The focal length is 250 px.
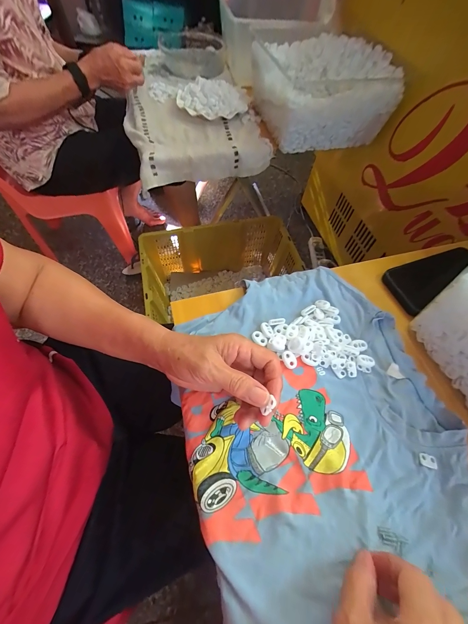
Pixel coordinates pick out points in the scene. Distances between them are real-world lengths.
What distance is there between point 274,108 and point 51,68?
1.730ft

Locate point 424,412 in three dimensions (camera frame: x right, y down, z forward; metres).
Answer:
(0.222, 0.117, 0.292)

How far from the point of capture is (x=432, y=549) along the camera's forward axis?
0.232 metres

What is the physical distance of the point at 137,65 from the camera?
0.595 m

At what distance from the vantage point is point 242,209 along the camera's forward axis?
123.1 centimetres

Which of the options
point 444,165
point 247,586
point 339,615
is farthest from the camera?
point 444,165

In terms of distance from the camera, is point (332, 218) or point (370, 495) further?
point (332, 218)

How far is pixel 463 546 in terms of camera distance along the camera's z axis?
227 mm

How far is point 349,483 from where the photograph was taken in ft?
0.835

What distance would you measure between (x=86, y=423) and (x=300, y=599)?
0.289 metres

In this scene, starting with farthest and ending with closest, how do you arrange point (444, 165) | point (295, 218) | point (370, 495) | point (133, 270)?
1. point (295, 218)
2. point (133, 270)
3. point (444, 165)
4. point (370, 495)

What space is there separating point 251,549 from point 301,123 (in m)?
0.708

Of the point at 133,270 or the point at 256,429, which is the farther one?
the point at 133,270

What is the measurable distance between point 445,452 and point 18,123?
100.6 cm

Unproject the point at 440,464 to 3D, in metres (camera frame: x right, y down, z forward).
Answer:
(0.218, 0.162, 0.265)

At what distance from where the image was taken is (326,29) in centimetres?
62.8

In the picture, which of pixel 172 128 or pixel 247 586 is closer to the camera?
pixel 247 586

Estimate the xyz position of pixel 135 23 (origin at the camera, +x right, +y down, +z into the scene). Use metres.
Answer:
(-0.612, -1.800, 1.562)

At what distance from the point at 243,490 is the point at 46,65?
0.914m

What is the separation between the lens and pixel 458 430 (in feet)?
0.885

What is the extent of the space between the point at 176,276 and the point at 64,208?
398mm

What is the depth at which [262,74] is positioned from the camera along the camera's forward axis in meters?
0.608

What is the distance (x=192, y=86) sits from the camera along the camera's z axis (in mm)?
665
